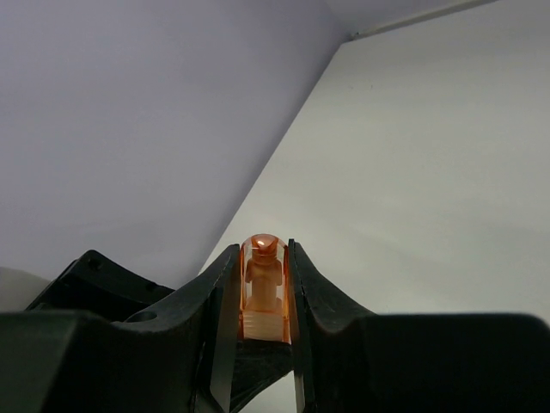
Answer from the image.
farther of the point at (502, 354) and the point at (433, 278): the point at (433, 278)
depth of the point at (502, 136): 35.6 centimetres
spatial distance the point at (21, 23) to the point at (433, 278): 64.5 centimetres
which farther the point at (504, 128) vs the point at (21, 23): the point at (21, 23)
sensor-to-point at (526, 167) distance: 32.3 centimetres
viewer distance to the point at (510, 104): 36.7 centimetres
